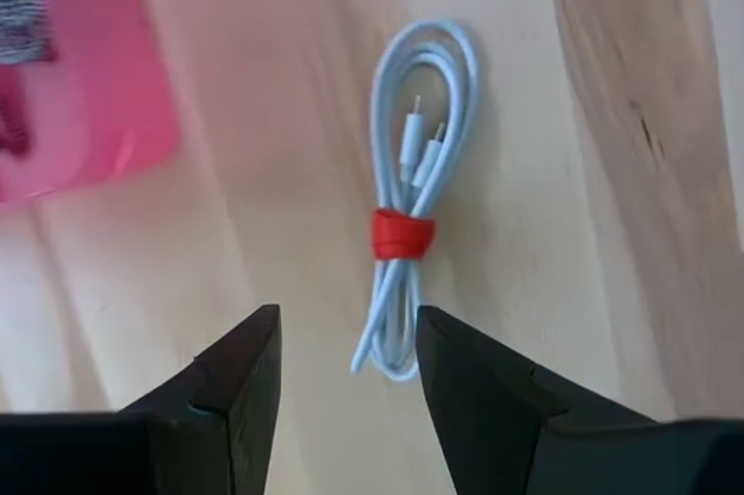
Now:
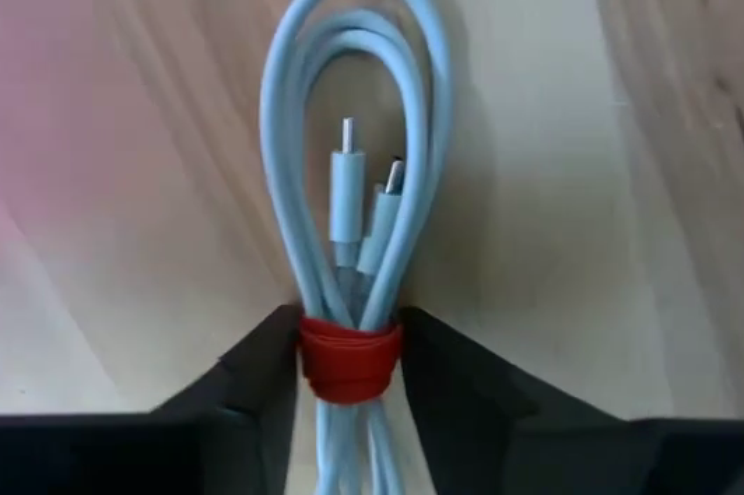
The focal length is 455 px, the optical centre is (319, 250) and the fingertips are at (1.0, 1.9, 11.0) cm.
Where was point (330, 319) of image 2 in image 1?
[392, 209]
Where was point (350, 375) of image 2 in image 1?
[399, 238]
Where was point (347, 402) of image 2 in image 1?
[395, 257]
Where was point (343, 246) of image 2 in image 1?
[405, 168]
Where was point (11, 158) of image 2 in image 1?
[222, 109]
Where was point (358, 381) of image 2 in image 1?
[405, 243]
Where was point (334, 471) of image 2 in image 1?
[382, 304]
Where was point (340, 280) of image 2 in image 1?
[401, 190]
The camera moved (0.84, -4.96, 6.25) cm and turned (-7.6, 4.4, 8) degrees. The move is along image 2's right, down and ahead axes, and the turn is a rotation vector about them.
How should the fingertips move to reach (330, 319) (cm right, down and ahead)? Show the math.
Match in image 1: (392, 209)
Lens distortion: small
Without the rotation = (392, 209) rotated by (7.6, -4.4, -8) degrees = (347, 140)
Disparity in y = 140 - 319 = -179 px
Pixels from centre = 140 - 250 = -110 px
Depth = (focal length × move down - pixels from centre × move ahead) / disparity = (455 × (-4.96) - (-110) × 6.25) / (-179) = (-2256.8 - (-687.5)) / (-179) = -1569.3 / (-179) = 8.8 cm
Right of the camera = (x - centre x) × depth / focal length = (330 - 319) × 8.8 / 455 = 0.2 cm
Down from the camera = (y - centre y) × depth / focal length = (319 - 250) × 8.8 / 455 = 1.3 cm
Offset = (right, down, depth) - fingertips = (0.2, 1.3, 8.8) - (1.0, 1.9, 11.0) = (-0.8, -0.6, -2.2) cm
Would closing now pinch that exact spot? maybe
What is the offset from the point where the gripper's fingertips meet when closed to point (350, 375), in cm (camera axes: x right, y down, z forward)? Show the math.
Match in image 1: (399, 238)
Lens distortion: small
Without the rotation = (399, 238) rotated by (7.6, -4.4, -8) degrees = (358, 169)
Disparity in y = 169 - 375 = -206 px
Pixels from centre = 169 - 250 = -81 px
Depth = (focal length × move down - pixels from centre × move ahead) / disparity = (455 × (-4.96) - (-81) × 6.25) / (-206) = (-2256.8 - (-506.25)) / (-206) = -1750.55 / (-206) = 8.5 cm
Right of the camera = (x - centre x) × depth / focal length = (350 - 319) × 8.5 / 455 = 0.6 cm
Down from the camera = (y - centre y) × depth / focal length = (375 - 250) × 8.5 / 455 = 2.3 cm
Offset = (right, down, depth) - fingertips = (0.6, 2.3, 8.5) - (1.0, 1.9, 11.0) = (-0.4, 0.4, -2.5) cm
Would closing now pinch that exact spot? yes
